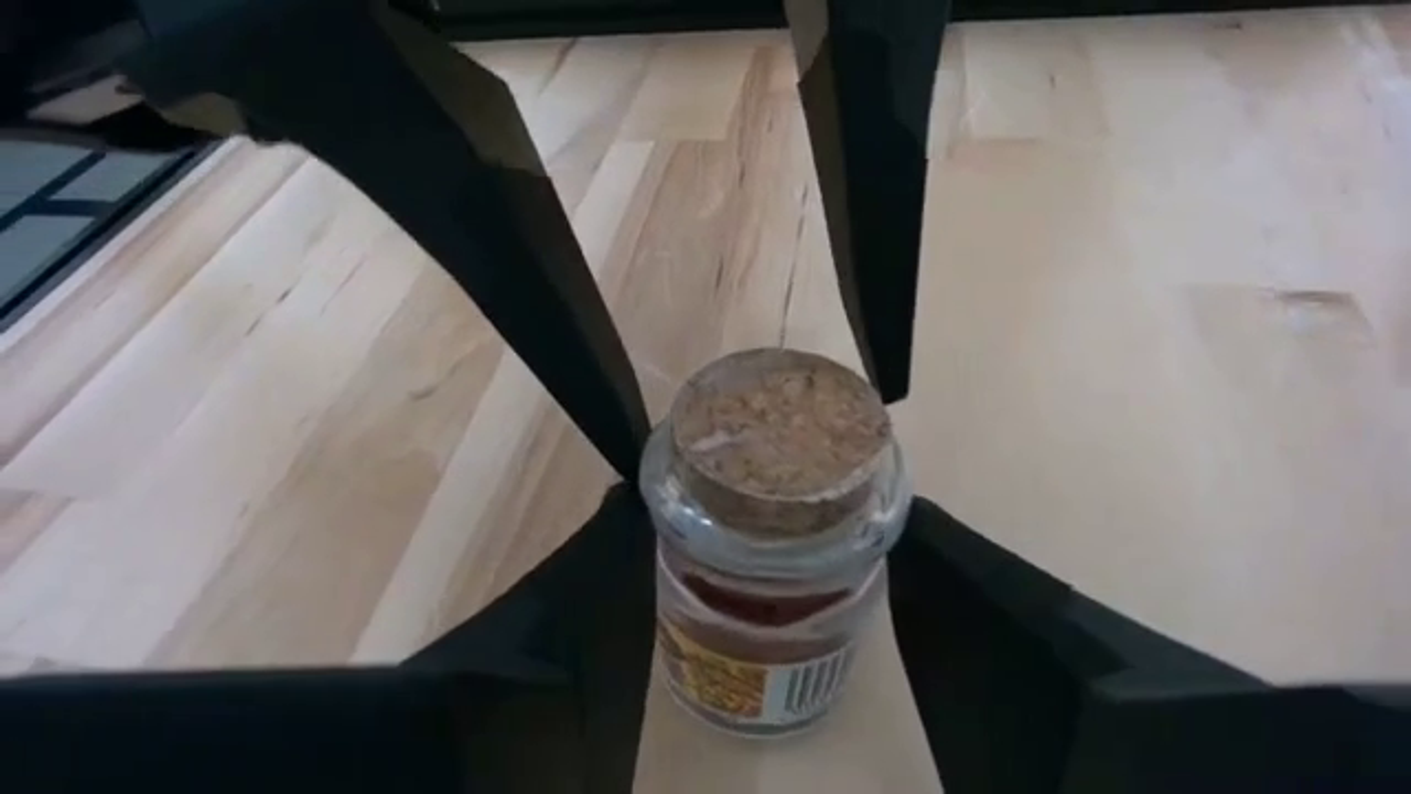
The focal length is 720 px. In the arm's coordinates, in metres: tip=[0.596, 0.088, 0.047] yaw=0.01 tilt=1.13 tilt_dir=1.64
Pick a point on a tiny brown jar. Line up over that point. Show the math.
Tiny brown jar: pixel (770, 528)
Spot straight below the gripper: (778, 524)
Error right in the image ≈ 0.000 m
Error up in the image ≈ -0.011 m
Image right, in the arm's axes = (cos(yaw), sin(yaw)) = (cos(0.01), sin(0.01)) = (1.000, 0.010)
Image up, in the arm's axes = (-sin(yaw), cos(yaw)) = (-0.010, 1.000)
Move = error right × image right + error up × image up = 0.000 × (1.000, 0.010) + (-0.011) × (-0.010, 1.000) = (0.000, -0.011) m
Target = tip + move = (0.596, 0.088) + (0.000, -0.011) = (0.596, 0.077) m
Length of the move = √(0.000² + (-0.011)²) = 0.011 m
Lined up before moving (within 0.02 m)? 0.011 < 0.02, so yes
